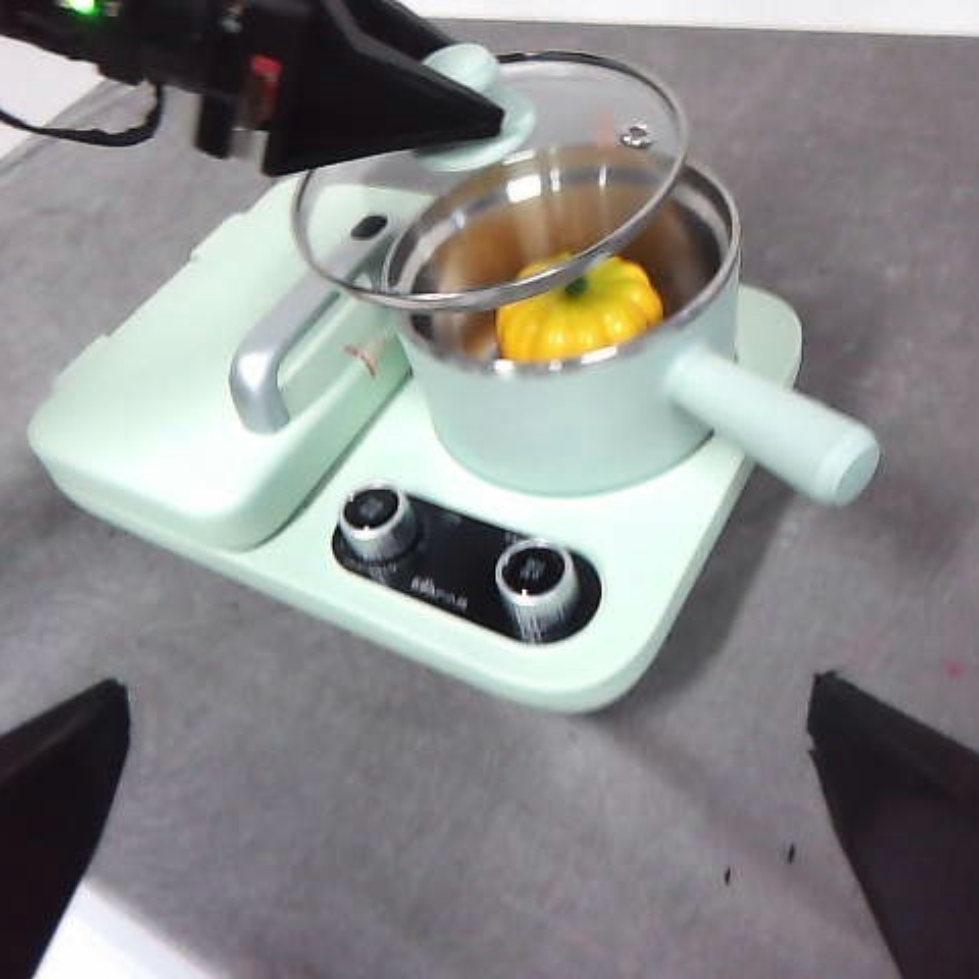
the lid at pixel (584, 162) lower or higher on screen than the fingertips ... higher
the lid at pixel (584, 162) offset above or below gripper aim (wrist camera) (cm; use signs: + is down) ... -5.8
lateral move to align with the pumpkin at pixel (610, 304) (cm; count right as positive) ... 6.7
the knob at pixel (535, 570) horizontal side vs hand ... right
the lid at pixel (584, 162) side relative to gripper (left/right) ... right
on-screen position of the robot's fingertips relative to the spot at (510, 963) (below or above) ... above
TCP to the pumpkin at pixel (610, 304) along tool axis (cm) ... 32.6
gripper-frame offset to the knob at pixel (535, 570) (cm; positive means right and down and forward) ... (2.8, 9.8, 23.8)
